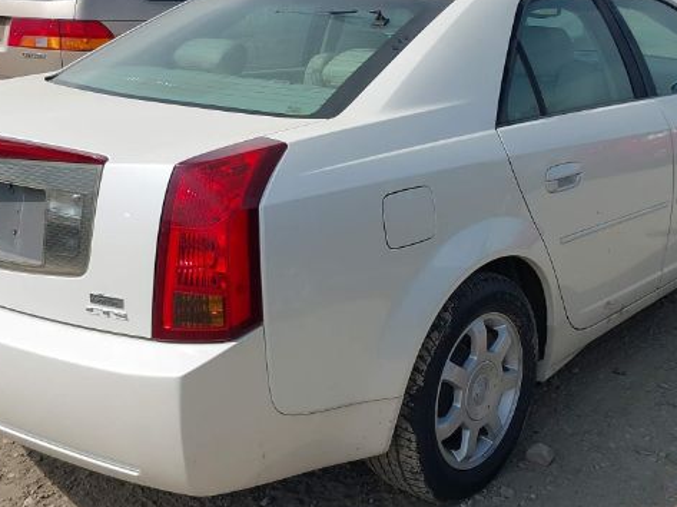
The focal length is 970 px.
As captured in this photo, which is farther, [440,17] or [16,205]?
[440,17]

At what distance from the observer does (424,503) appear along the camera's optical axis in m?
3.11

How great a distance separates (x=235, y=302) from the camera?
2.32 metres

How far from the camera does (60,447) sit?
254cm

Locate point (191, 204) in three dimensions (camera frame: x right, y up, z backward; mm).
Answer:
(-353, 119, -2315)

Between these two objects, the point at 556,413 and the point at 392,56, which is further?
the point at 556,413

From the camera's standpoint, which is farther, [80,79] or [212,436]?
[80,79]

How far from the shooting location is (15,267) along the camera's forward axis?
2565 millimetres

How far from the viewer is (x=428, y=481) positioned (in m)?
2.91

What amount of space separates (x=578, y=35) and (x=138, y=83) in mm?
1644

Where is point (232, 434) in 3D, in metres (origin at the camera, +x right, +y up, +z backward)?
(-0.26, -0.44, -2.40)

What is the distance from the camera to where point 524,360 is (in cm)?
321

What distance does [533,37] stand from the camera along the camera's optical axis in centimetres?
333

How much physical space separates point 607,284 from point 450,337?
1.00m

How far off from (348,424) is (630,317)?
1970 millimetres

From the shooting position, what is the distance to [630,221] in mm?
3595

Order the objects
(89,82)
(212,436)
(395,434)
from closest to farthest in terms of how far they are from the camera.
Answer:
1. (212,436)
2. (395,434)
3. (89,82)

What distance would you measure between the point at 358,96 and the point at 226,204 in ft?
2.14

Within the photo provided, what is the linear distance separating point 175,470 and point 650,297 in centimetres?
231

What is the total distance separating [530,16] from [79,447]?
6.74ft

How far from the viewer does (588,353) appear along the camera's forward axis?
422cm

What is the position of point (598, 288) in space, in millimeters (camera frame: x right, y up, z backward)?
(939, -125, -3519)

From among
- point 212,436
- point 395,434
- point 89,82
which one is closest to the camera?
point 212,436
